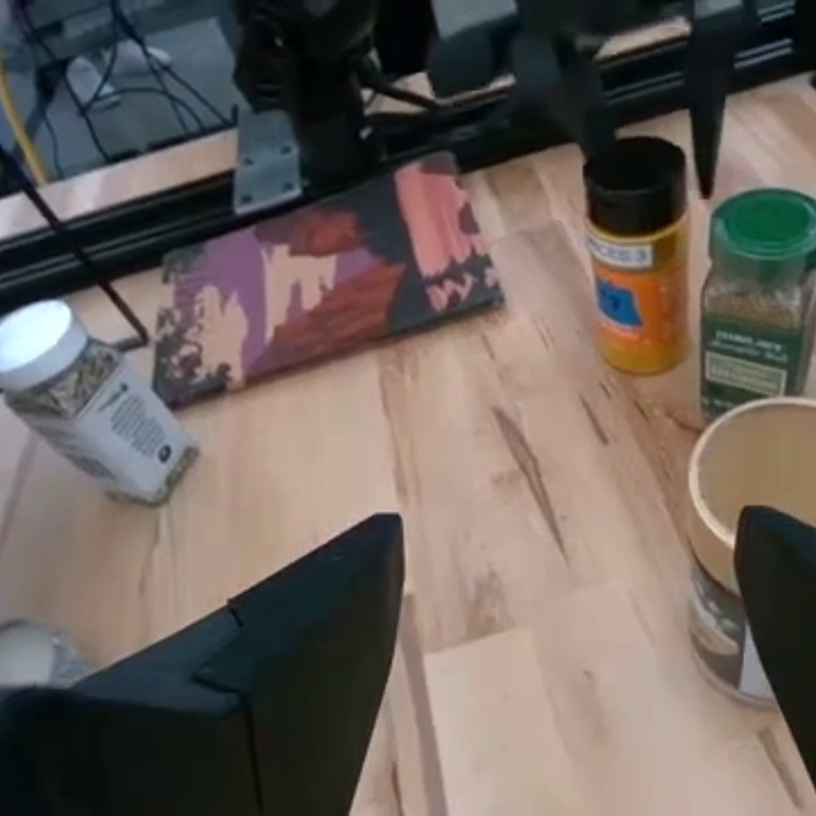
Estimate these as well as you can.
If the green-lidded jar at pixel (765, 295) were pushed farther away from the gripper in the camera view, which side of the gripper would it end up on, left or right? Answer: right
In the horizontal range covered by the tan-lidded jar at pixel (796, 463) and the black lid, is the black lid at the right or left end? Answer: left
Compared with the right side of the image, does the left side show less or more of the black lid? Answer: less
If the photo were rotated a quarter turn clockwise, would the tan-lidded jar at pixel (796, 463) end up nearer the top or bottom? Answer: bottom
